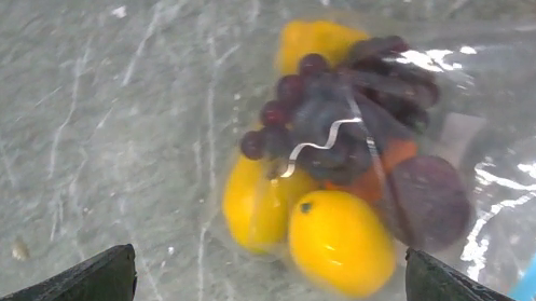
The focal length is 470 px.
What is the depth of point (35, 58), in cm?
41.9
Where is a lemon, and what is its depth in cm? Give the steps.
Pixel: (341, 242)
Edges: (291, 220), (395, 264)
Apparent size = sqrt((395 - 291)^2 + (264 - 220)^2) = 113 px
Actual size ≈ 7.2 cm
Distance from the camera = focal length * actual size / apparent size = 470 * 7.2 / 113 = 29.9 cm
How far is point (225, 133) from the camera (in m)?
0.405
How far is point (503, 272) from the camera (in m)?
0.258
